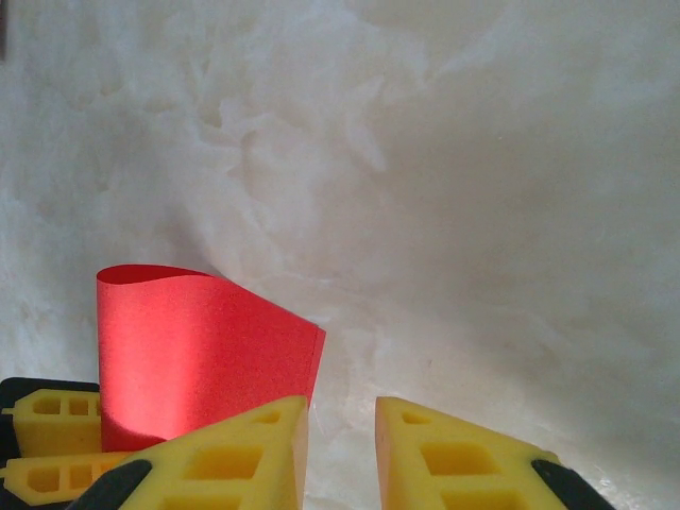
Identify the one closer to the camera: the spot at pixel (453, 16) or the curved red paper at (202, 351).
=> the spot at pixel (453, 16)
Identify the one closer to the camera: the spot at pixel (37, 71) or the spot at pixel (557, 155).
=> the spot at pixel (557, 155)
Identify the one closer to the camera: the spot at pixel (85, 418) or the spot at pixel (448, 92).
=> the spot at pixel (448, 92)
